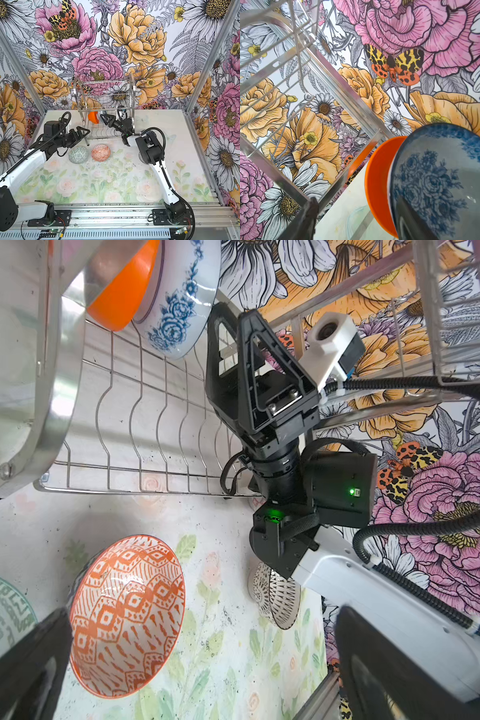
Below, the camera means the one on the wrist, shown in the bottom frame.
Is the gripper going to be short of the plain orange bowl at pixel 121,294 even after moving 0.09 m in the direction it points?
Yes
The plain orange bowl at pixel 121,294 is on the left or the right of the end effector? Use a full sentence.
In the photo, the plain orange bowl at pixel 121,294 is found to the left of the gripper.
